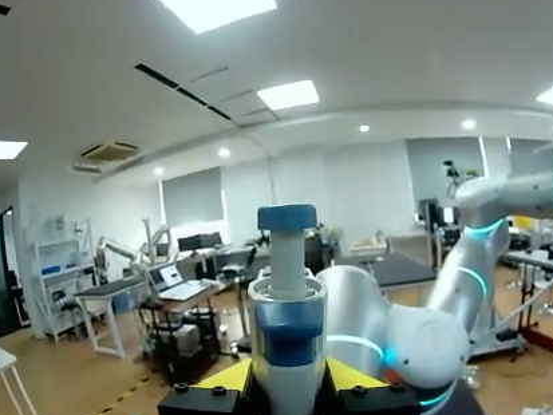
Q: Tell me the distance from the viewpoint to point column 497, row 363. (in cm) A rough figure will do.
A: 141 centimeters
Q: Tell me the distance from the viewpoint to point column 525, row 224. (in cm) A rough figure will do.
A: 319 centimeters
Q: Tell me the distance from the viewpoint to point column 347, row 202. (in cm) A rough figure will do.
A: 520 centimeters
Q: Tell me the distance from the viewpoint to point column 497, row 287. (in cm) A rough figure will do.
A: 299 centimeters
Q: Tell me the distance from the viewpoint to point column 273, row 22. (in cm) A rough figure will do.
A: 173 centimeters
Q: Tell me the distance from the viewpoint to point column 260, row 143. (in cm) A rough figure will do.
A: 469 centimeters
